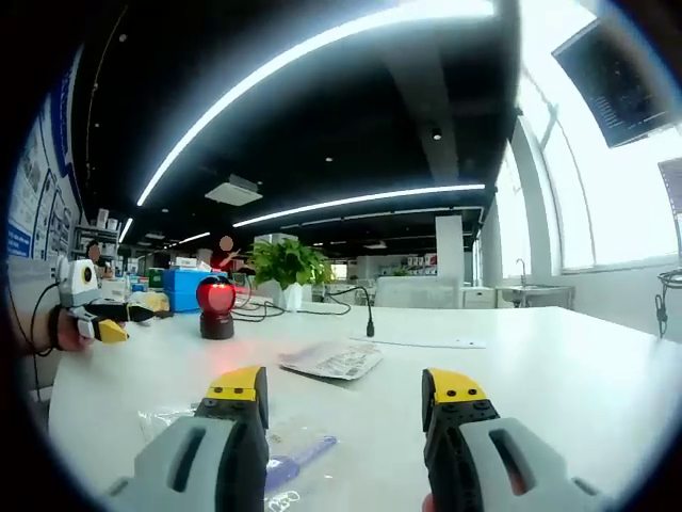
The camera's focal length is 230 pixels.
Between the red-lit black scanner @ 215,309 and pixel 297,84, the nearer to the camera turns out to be the red-lit black scanner @ 215,309.
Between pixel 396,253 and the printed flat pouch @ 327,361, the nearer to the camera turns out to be the printed flat pouch @ 327,361.
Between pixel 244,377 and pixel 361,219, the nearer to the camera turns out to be pixel 244,377.
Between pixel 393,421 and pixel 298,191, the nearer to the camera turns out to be pixel 393,421.
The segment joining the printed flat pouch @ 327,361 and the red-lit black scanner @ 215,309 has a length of 0.3 m.
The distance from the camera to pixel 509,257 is 3.0 m.
